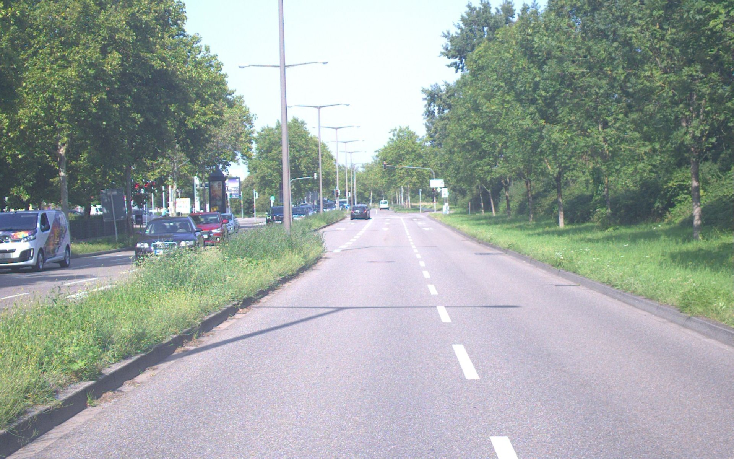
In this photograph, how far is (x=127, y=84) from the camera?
58312 millimetres

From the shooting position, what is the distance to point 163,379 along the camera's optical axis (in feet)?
38.9

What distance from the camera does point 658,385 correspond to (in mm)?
11443

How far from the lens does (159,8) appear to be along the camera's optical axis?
192 feet

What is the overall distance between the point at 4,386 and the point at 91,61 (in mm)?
48026

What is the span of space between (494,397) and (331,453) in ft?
9.42

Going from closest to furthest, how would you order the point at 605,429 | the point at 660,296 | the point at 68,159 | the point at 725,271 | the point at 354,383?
the point at 605,429, the point at 354,383, the point at 660,296, the point at 725,271, the point at 68,159

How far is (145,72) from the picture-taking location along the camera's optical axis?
194 ft

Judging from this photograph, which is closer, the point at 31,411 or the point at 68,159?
the point at 31,411

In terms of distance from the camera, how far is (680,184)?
51879 millimetres

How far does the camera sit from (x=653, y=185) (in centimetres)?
5676

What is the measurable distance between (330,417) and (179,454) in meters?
1.70

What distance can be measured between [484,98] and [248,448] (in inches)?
2318

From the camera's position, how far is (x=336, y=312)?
19740 mm

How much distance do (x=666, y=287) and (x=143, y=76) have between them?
43.0m

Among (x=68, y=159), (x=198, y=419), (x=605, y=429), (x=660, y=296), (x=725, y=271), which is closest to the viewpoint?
(x=605, y=429)

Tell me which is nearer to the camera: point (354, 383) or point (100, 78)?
point (354, 383)

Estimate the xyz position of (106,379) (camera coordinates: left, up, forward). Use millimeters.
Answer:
(2065, -1229, 10472)

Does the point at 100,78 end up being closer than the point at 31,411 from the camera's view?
No

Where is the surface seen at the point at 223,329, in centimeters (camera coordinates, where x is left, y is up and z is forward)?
(178, -132, 1656)

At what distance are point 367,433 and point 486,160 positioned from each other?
232 ft

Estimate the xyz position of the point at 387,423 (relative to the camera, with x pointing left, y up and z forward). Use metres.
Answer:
(-0.17, -1.42, 9.40)

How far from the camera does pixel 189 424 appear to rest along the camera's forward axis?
9403 millimetres
